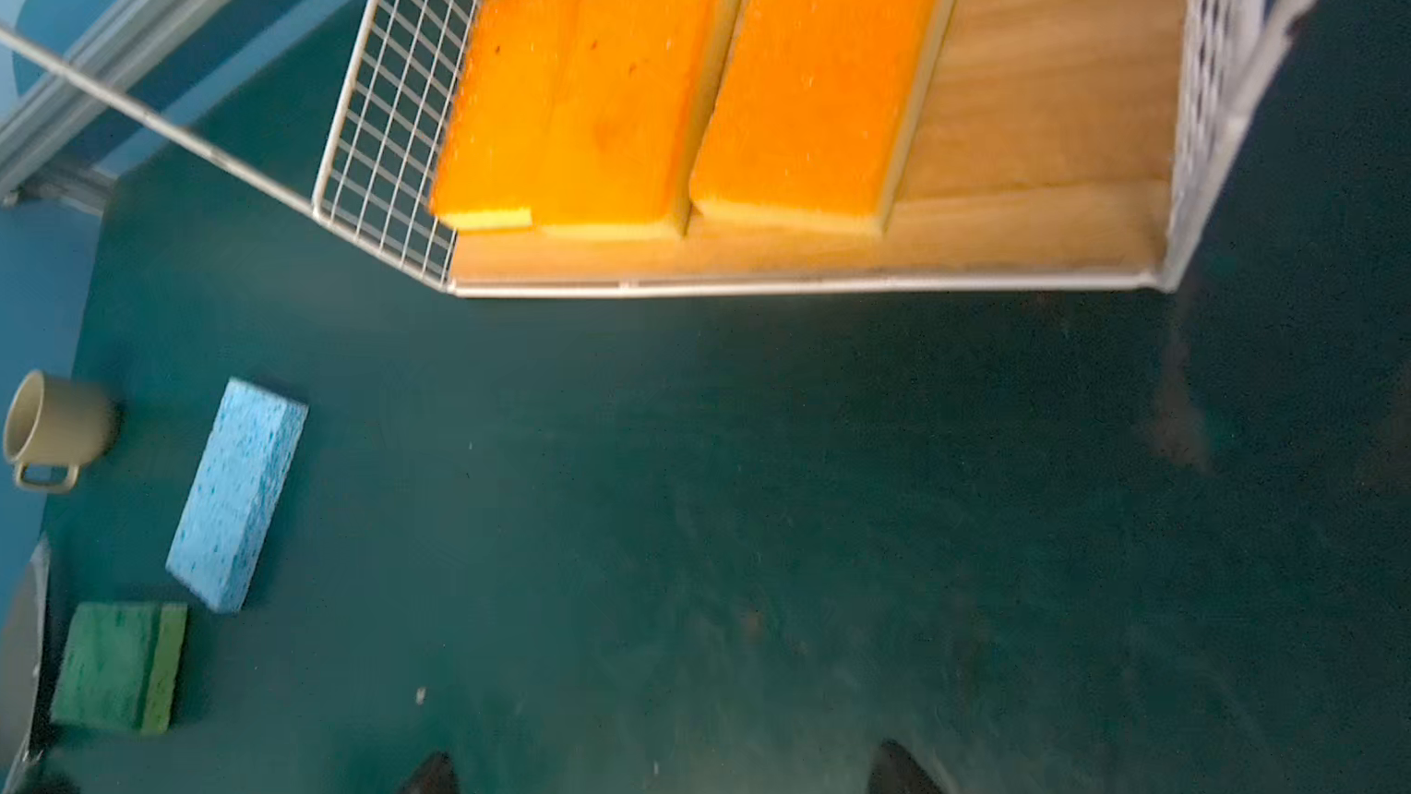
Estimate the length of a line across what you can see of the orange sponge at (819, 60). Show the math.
Real size ≈ 7.3 cm
Opposite edges: (738, 35), (924, 92)
Size in the image = √((924 - 738)² + (92 - 35)²) = 195 px
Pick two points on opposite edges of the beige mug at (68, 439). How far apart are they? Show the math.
Real size ≈ 8.2 cm
Opposite edges: (5, 422), (106, 449)
Size in the image = √((106 - 5)² + (449 - 422)²) = 105 px
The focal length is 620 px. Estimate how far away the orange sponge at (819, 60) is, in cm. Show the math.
Distance = focal length · real size / size in the image = 620 · 7.3 / 195 = 23.2 cm
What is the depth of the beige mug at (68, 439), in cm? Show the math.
Distance = focal length · real size / size in the image = 620 · 8.2 / 105 = 48.4 cm
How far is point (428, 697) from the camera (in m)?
0.289
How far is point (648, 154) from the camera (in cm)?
24.7
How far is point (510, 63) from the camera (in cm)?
30.0
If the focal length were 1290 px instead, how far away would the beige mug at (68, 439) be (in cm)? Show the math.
Distance = focal length · real size / size in the image = 1290 · 8.2 / 105 = 100.7 cm
